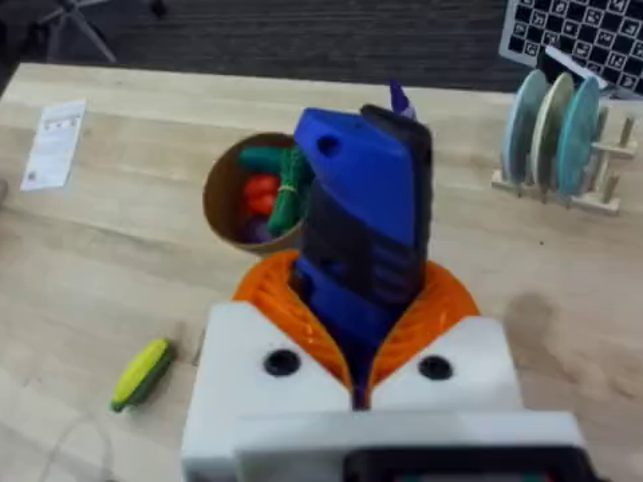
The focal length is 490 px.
Next: the surface at (188, 34) or the surface at (148, 362), which is closer to the camera?
The surface at (148, 362)
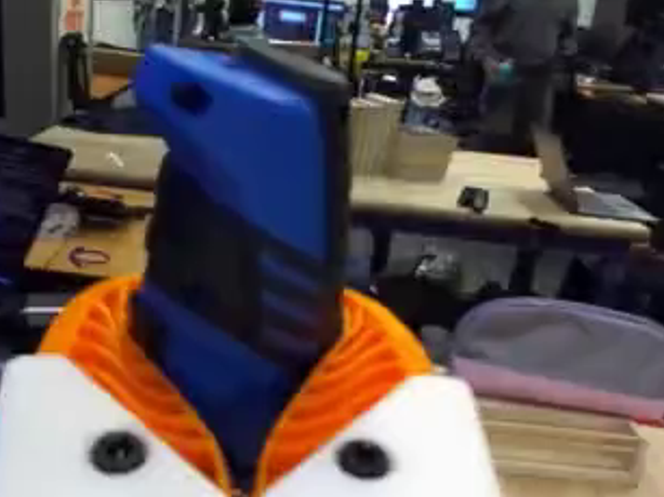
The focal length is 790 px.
Next: the surface at (662, 351) or the surface at (107, 126), which is closer to the camera?
The surface at (662, 351)
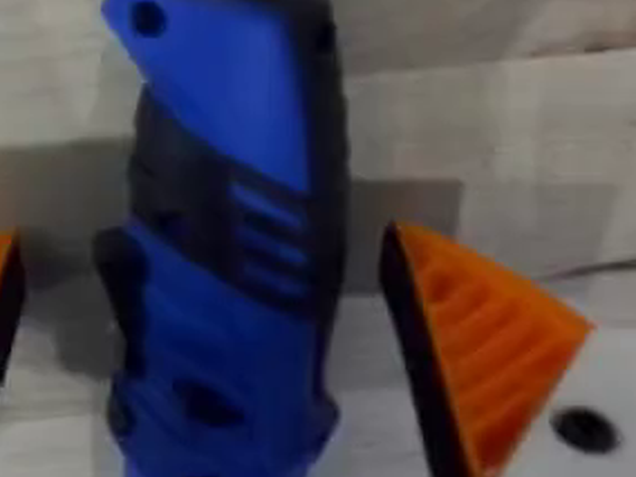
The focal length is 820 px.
Next: the surface at (511, 50) or the surface at (236, 101), which is closer to the camera?
The surface at (236, 101)
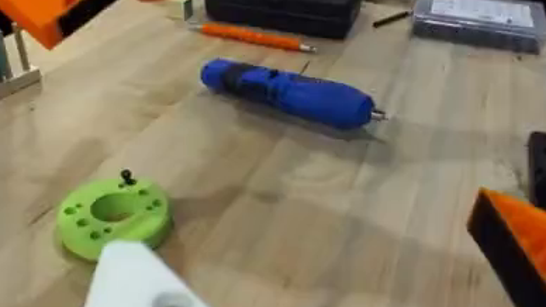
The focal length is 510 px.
Next: the surface at (251, 11) or the surface at (61, 217), which is closer to the camera?
The surface at (61, 217)
